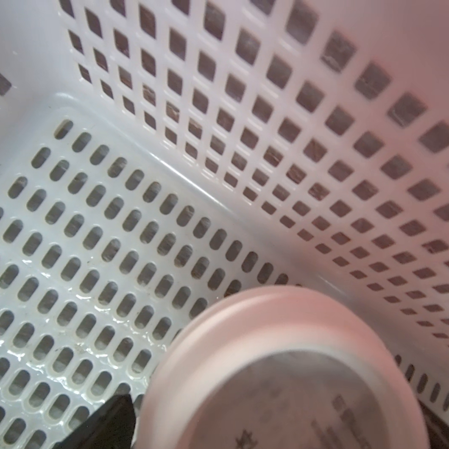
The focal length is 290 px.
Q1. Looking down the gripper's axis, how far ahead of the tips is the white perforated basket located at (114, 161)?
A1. 72mm

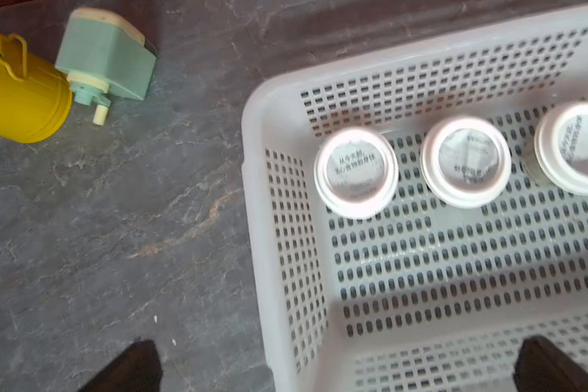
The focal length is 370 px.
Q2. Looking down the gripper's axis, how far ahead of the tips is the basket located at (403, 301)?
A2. 199mm

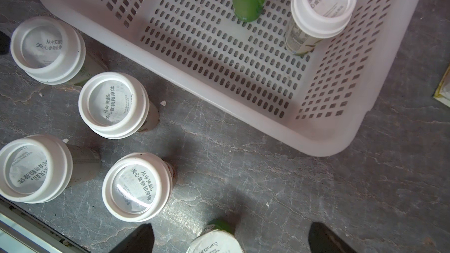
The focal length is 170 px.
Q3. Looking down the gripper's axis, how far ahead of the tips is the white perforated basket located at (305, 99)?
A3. 183mm

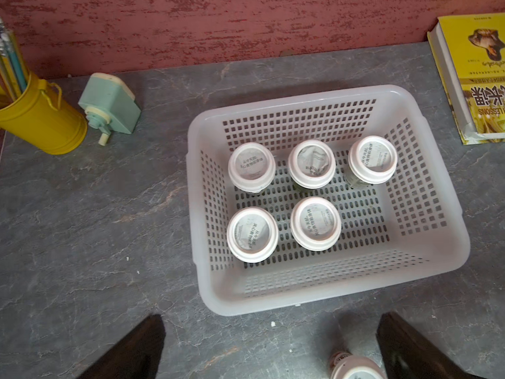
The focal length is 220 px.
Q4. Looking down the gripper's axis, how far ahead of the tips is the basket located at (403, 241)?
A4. 239mm

